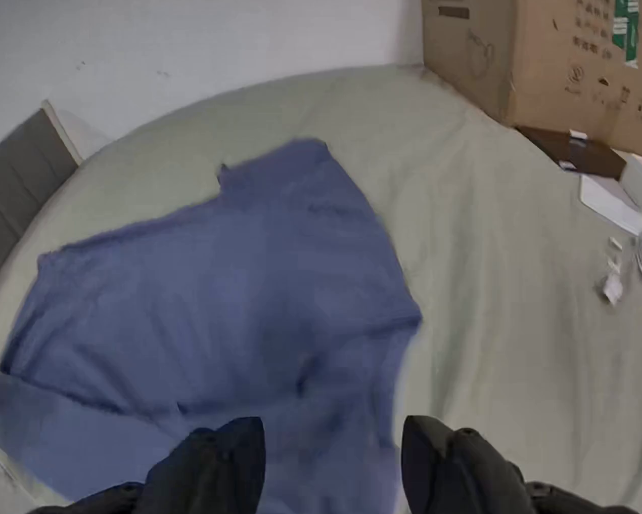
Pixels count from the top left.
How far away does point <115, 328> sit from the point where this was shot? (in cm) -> Depth: 26 cm.
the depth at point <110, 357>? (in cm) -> The camera is 23 cm from point <110, 357>.
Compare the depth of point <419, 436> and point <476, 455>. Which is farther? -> Point <419, 436>, it's more distant.
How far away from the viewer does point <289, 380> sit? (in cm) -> Roughly 20 cm.
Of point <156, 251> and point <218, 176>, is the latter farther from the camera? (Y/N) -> Y
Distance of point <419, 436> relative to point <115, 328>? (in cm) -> They're about 32 cm apart.
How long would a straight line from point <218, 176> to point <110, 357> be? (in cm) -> Looks like 30 cm.
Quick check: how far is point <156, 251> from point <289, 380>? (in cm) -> ~24 cm
